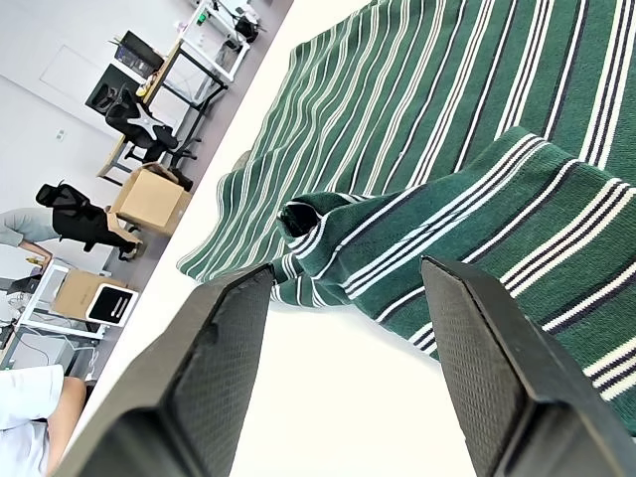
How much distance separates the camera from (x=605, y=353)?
9.6cm

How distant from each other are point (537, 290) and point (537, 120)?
9.2cm

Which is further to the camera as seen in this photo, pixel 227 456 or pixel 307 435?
pixel 307 435

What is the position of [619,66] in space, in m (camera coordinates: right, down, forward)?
(0.135, -0.088, 0.136)

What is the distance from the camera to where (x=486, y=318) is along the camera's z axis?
0.063m

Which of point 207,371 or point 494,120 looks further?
point 494,120

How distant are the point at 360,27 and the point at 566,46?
264 millimetres

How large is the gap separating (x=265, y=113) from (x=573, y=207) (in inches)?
17.70

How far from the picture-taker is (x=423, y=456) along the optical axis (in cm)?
12.4

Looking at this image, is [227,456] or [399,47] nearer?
[227,456]

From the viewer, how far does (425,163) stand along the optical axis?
194mm

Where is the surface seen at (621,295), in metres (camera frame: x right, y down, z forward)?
(0.096, 0.013, 0.098)

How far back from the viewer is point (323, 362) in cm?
18.1

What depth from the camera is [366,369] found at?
15.8 cm

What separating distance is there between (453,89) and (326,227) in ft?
0.468

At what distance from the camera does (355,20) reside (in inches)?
13.92

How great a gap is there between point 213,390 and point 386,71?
0.310 meters

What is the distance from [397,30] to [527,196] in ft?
0.888

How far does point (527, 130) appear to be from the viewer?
0.463 feet

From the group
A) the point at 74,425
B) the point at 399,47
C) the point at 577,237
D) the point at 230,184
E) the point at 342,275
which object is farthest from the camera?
the point at 74,425

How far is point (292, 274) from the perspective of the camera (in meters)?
0.223

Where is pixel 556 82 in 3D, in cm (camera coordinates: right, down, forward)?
(11.7, -8.9, 15.3)

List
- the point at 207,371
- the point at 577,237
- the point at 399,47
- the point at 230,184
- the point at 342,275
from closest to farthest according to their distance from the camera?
the point at 207,371 → the point at 577,237 → the point at 342,275 → the point at 399,47 → the point at 230,184
